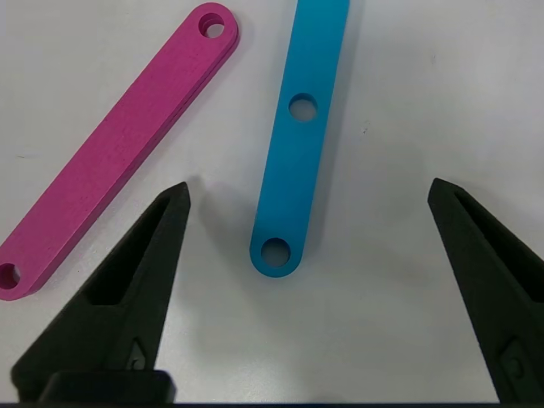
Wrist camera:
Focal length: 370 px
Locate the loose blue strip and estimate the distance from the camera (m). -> (295, 148), 0.127 m
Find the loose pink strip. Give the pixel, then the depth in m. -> (114, 148), 0.131 m
